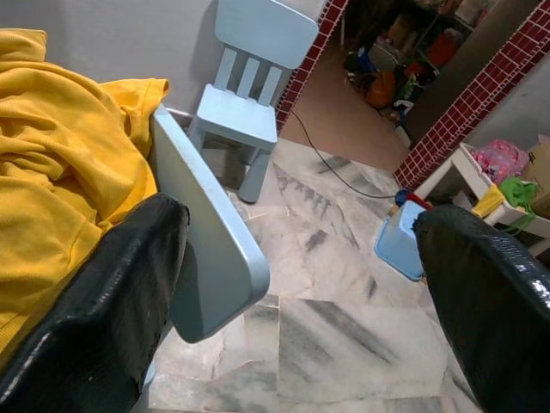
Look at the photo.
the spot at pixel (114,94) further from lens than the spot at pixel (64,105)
Yes
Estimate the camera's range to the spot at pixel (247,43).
About 123.0 cm
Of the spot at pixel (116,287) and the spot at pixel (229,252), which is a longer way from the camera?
The spot at pixel (229,252)
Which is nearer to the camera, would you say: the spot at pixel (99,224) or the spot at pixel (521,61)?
The spot at pixel (99,224)
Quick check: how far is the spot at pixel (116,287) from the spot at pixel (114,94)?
About 47.5 cm
